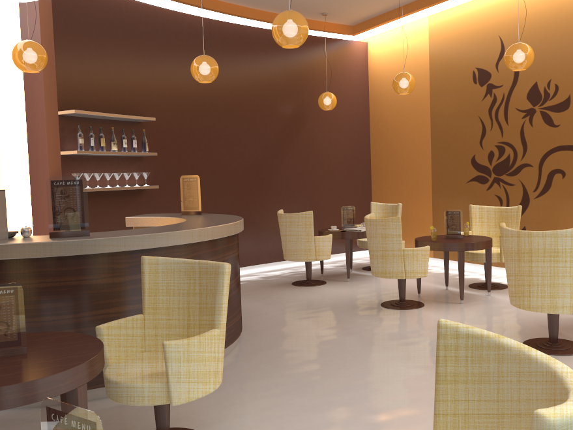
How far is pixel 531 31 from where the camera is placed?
7332 mm

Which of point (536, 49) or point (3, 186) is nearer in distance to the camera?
point (3, 186)

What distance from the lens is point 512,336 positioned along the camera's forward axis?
5.02 metres

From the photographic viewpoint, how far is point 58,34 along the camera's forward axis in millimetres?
6516

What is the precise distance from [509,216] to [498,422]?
20.2ft

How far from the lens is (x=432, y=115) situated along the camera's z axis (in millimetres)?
8951

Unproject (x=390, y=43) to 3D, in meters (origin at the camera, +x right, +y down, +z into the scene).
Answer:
(1.75, -2.89, 9.69)

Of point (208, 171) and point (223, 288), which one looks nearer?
point (223, 288)

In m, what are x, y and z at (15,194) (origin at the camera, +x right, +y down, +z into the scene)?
(-3.19, -0.24, 6.91)

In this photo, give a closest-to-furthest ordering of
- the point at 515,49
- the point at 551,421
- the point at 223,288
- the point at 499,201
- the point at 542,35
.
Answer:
the point at 551,421, the point at 223,288, the point at 515,49, the point at 542,35, the point at 499,201

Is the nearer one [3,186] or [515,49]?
[515,49]

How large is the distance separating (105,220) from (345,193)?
4.43 m

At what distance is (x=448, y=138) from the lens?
28.5ft

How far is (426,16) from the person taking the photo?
892cm

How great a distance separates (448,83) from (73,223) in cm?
638

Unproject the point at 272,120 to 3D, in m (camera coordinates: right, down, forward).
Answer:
(-0.23, -1.51, 9.20)

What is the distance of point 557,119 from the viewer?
23.3 ft

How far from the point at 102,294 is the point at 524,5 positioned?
253 inches

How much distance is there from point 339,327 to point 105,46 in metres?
4.43

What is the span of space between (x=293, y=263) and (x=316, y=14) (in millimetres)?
4031

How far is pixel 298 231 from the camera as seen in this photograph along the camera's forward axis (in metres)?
7.51

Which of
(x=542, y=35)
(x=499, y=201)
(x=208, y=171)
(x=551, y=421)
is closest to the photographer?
(x=551, y=421)

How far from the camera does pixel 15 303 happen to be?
270 cm
